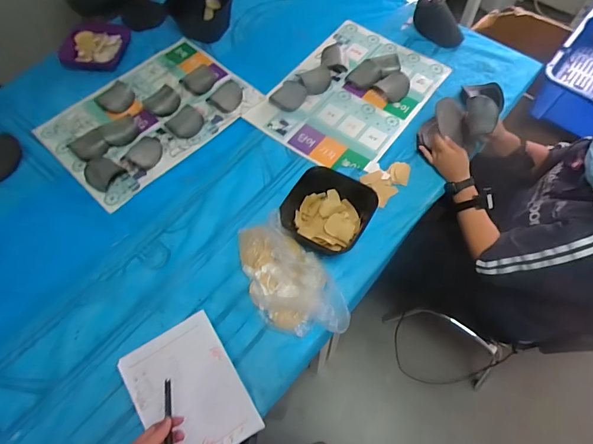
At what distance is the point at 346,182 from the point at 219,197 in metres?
0.321

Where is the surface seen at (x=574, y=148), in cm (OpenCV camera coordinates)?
(71.3, -18.8, 98.5)

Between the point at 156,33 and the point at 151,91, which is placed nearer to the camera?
the point at 151,91

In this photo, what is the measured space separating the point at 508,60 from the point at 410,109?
390mm

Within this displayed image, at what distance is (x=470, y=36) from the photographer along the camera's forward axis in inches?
49.65

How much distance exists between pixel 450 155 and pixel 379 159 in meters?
0.179

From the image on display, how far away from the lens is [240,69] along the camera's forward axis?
1.222m

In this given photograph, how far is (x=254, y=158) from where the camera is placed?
105.1cm

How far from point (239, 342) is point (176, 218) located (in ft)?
1.107

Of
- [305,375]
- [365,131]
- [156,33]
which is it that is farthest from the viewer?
[305,375]

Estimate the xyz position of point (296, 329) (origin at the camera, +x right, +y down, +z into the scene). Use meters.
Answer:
(0.000, 0.216, 0.791)

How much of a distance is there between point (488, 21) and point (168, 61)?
4.361ft

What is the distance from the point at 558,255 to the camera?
0.767 metres

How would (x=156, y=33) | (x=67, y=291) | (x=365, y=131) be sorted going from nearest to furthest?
1. (x=67, y=291)
2. (x=365, y=131)
3. (x=156, y=33)

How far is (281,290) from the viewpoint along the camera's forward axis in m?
0.835

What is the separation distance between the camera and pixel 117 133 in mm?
1095

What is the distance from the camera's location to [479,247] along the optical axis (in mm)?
952

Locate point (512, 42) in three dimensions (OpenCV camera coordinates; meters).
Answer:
(0.936, -0.775, 1.674)

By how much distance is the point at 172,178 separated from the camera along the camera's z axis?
1034 millimetres

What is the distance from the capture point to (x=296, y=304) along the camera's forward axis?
79.7cm

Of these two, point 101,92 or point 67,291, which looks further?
point 101,92

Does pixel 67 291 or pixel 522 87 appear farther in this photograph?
pixel 522 87

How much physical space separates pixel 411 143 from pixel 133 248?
757mm
